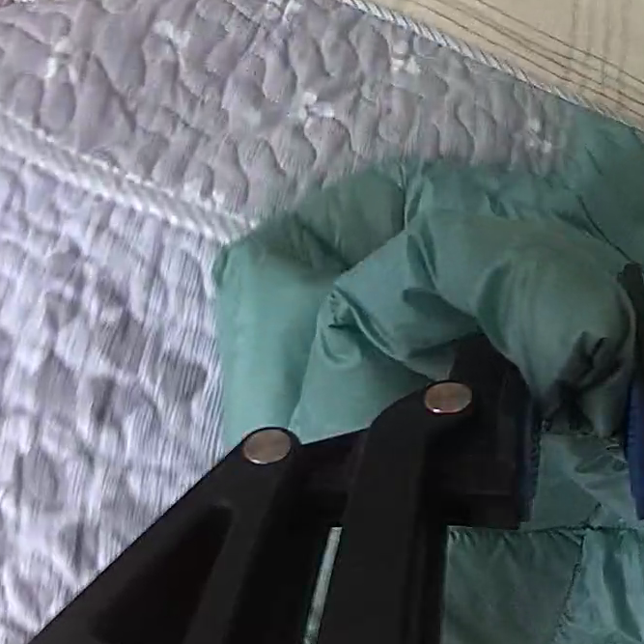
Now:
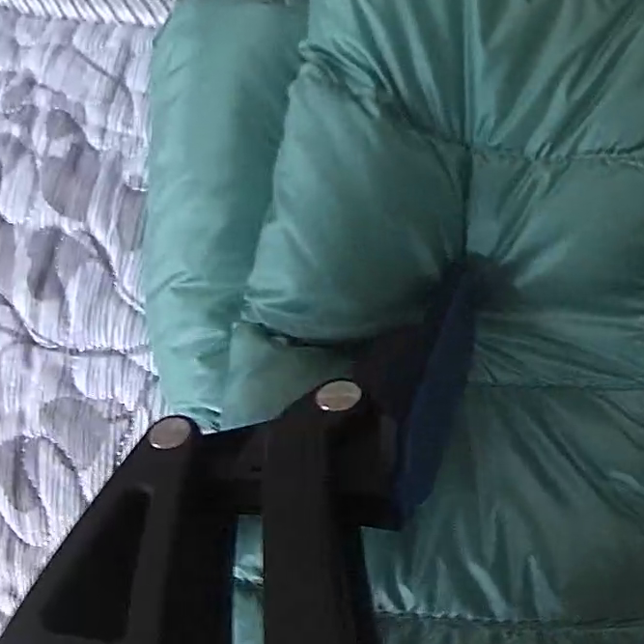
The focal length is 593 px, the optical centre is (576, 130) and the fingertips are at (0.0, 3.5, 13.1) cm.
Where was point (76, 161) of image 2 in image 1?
[125, 329]
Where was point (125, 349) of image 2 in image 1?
[171, 468]
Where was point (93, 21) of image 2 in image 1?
[126, 208]
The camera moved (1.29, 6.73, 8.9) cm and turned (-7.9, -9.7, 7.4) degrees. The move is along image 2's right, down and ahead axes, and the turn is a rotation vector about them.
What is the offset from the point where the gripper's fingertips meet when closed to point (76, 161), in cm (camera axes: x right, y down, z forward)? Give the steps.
In image 1: (125, 329)
Lens distortion: large, but it mostly cancels out here
With the camera's turn undone = (125, 329) rotated by (7.9, 9.7, -7.4) degrees = (299, 269)
Shift in x = 299 − 76 = 223 px
Pixels from centre = 299 − 576 = -277 px
Depth = (focal length × move right − pixels from centre × move ahead) / shift = (593 × 1.29 − (-277) × 8.9) / 223 = (764.97 − (-2465.3)) / 223 = 3230.27 / 223 = 14.5 cm
Right of the camera ≈ -16.6 cm
Down from the camera ≈ 1.0 cm
Offset = (right, down, depth) − fingertips = (-16.6, 1.0, 14.5) − (0.0, 3.5, 13.1) = (-16.6, -2.5, 1.4) cm
Would the fingertips close on that exact spot? no
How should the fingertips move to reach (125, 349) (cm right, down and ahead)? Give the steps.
In image 1: (171, 468)
Lens distortion: large, but it mostly cancels out here
With the camera's turn undone = (171, 468) rotated by (7.9, 9.7, -7.4) degrees = (358, 380)
Shift in x = 358 − 125 = 233 px
Pixels from centre = 358 − 576 = -218 px
Depth = (focal length × move right − pixels from centre × move ahead) / shift = (593 × 1.29 − (-218) × 8.9) / 233 = (764.97 − (-1940.2)) / 233 = 2705.17 / 233 = 11.6 cm
Right of the camera ≈ -12.0 cm
Down from the camera ≈ 5.8 cm
Offset = (right, down, depth) − fingertips = (-12.0, 5.8, 11.6) − (0.0, 3.5, 13.1) = (-12.0, 2.3, -1.5) cm
Would the fingertips close on that exact spot? no
